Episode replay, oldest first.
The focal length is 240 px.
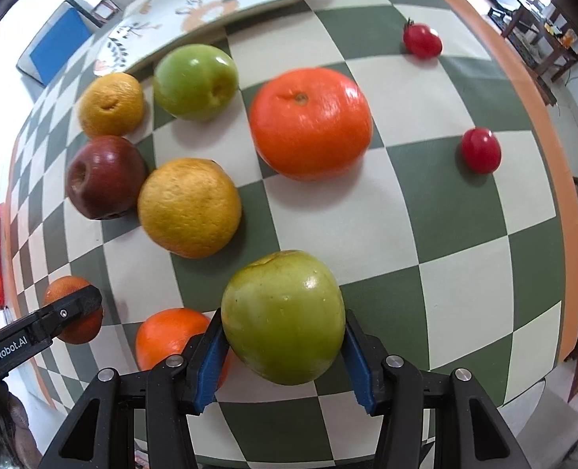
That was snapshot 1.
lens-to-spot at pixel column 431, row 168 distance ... 4.9 inches
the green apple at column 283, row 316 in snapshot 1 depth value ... 3.1 inches
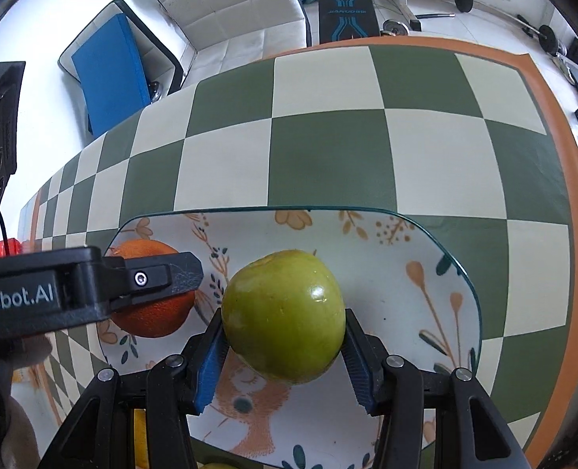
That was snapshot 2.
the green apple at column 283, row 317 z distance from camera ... 3.2 inches
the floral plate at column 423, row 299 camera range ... 4.1 inches
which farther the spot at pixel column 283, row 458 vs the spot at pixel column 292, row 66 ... the spot at pixel column 292, row 66
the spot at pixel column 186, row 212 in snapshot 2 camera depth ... 5.3 inches
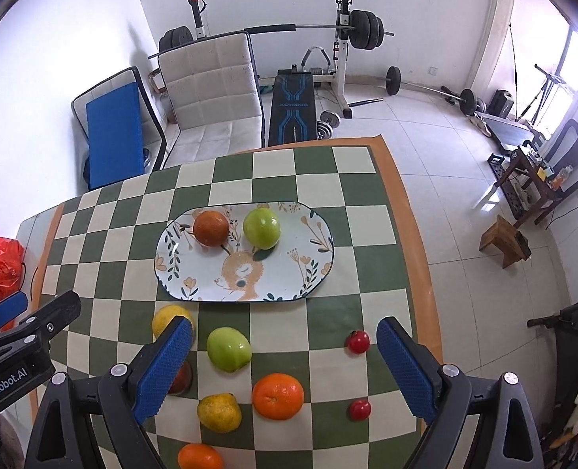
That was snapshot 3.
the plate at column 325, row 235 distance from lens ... 13.7 inches
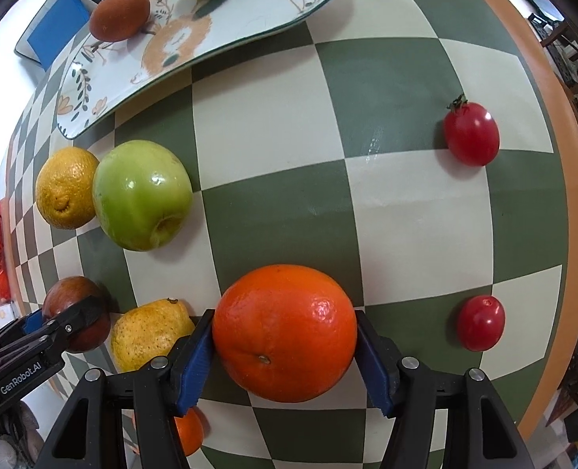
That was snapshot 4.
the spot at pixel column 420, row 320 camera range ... 4.3 inches
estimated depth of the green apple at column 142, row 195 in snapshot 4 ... 3.6 inches
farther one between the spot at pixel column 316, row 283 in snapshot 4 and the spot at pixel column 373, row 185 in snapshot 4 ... the spot at pixel column 373, row 185 in snapshot 4
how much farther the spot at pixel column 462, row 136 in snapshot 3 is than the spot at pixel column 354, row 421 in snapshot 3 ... 52.1 inches
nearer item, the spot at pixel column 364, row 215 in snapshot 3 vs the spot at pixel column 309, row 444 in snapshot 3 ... the spot at pixel column 309, row 444 in snapshot 3
